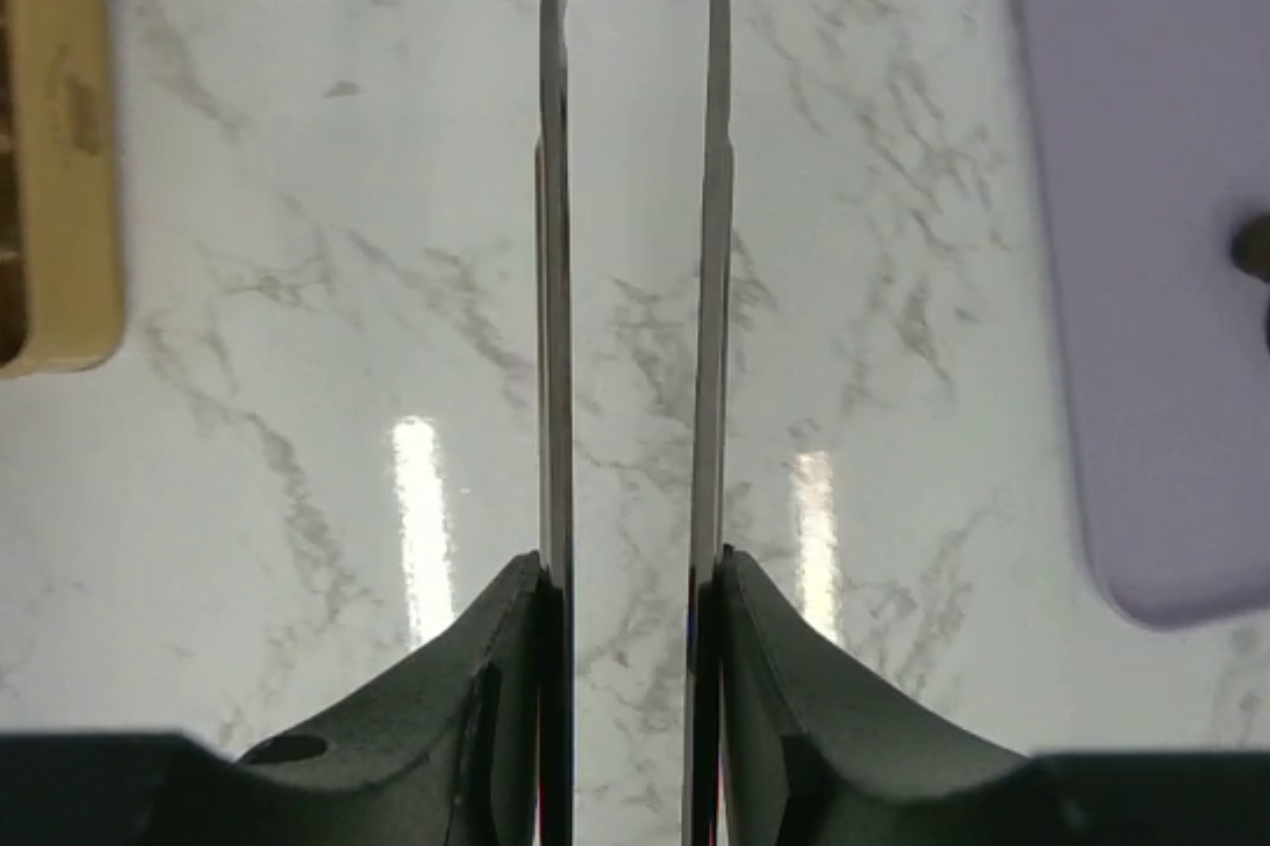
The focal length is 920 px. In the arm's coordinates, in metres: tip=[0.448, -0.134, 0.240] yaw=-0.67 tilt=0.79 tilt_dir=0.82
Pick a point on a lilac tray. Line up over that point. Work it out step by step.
Lilac tray: pixel (1194, 22)
Where the gripper would land: (597, 450)
Offset right in the image ≈ 0.243 m
Offset up in the image ≈ 0.171 m
Image right, in the arm's axes = (cos(yaw), sin(yaw)) = (cos(-0.67), sin(-0.67)) = (0.784, -0.621)
Image up, in the arm's axes = (-sin(yaw), cos(yaw)) = (0.621, 0.784)
Move = offset right × image right + offset up × image up = 0.243 × (0.784, -0.621) + 0.171 × (0.621, 0.784) = (0.297, -0.017) m
Target = tip + move = (0.448, -0.134) + (0.297, -0.017) = (0.745, -0.151) m
Length of the move = √(0.297² + (-0.017)²) = 0.297 m
Lined up before the move (within 0.02 m)? 0.297 ≥ 0.02, so no
